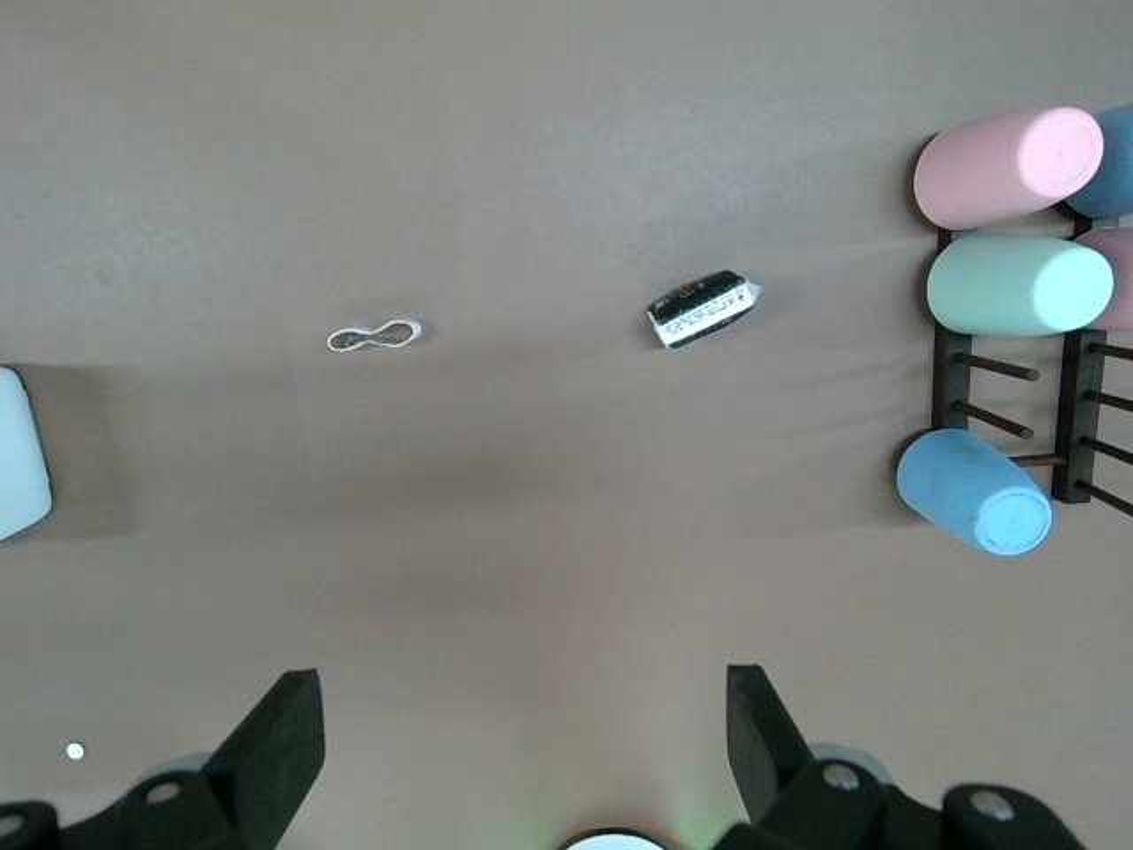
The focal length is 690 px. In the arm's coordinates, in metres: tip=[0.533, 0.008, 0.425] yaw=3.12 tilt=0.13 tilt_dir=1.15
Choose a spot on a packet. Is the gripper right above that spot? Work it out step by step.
Packet: at (701, 309)
Where the gripper would land: (577, 381)
Error right in the picture ≈ 0.096 m
Error up in the picture ≈ 0.061 m
Picture right, in the arm's axes = (cos(yaw), sin(yaw)) = (cos(3.12), sin(3.12)) = (-1.000, 0.022)
Picture up, in the arm's axes = (-sin(yaw), cos(yaw)) = (-0.022, -1.000)
Move = error right · picture right + error up · picture up = 0.096 · (-1.000, 0.022) + 0.061 · (-0.022, -1.000) = (-0.097, -0.059) m
New position = tip + move = (0.533, 0.008) + (-0.097, -0.059) = (0.436, -0.051) m
Distance to move = √((-0.097)² + (-0.059)²) = 0.114 m
Lined up (within 0.02 m)? 0.114 ≥ 0.02, so no
